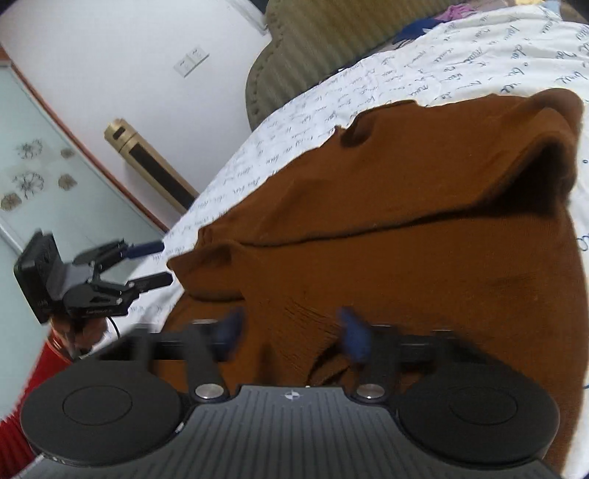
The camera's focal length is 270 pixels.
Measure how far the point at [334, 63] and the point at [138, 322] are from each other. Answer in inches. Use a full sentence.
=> The point at [334, 63] and the point at [138, 322] sit about 55.6 inches from each other.
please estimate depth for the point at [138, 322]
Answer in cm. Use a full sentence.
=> The distance between the lens and the point at [138, 322] is 42.6 centimeters.
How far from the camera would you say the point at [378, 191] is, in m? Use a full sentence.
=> In this image, the depth of the point at [378, 191] is roughly 0.233 meters.
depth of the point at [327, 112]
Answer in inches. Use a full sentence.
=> Along the camera's viewing axis, the point at [327, 112] is 20.6 inches out.
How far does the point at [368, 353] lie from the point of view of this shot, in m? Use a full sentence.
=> From where the picture was taken, the point at [368, 353] is about 0.075 meters away.
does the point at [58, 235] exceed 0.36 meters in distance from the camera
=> yes
